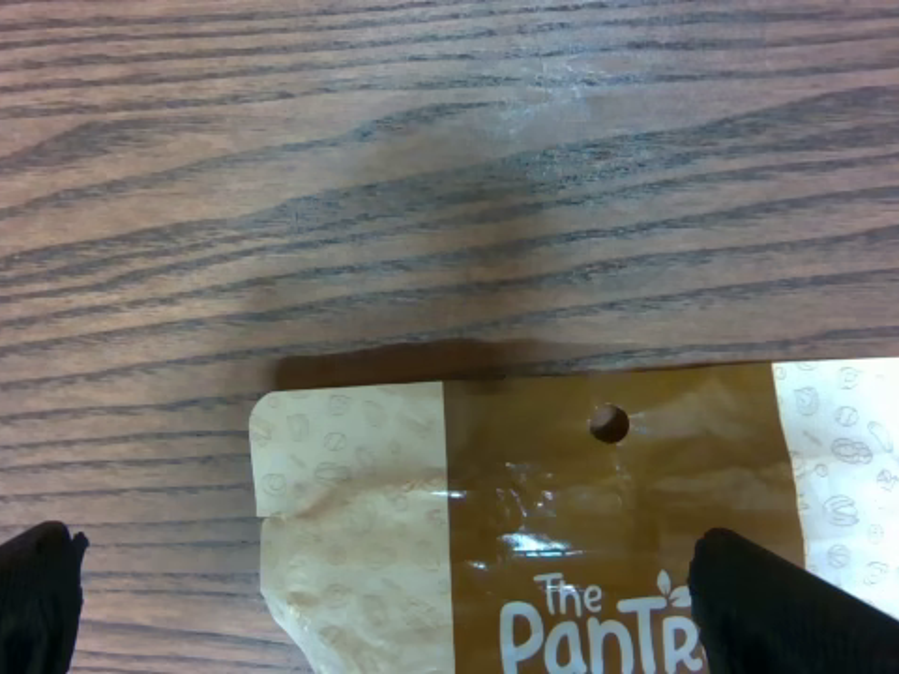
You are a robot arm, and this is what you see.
Right or left: which way to slide the gripper toward the brown PanTree snack pouch at <478, 534>?
Right.
